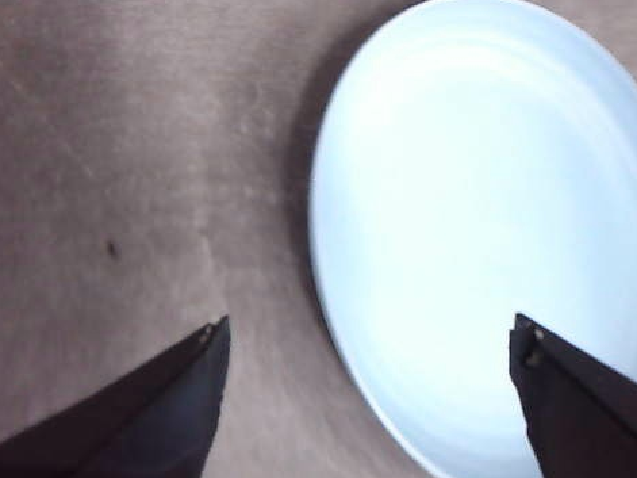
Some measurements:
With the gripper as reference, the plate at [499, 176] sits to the right.
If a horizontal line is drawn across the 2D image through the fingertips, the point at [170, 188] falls above it.
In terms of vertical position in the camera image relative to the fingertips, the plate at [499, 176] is further up.
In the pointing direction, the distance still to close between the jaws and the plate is 0.14m.
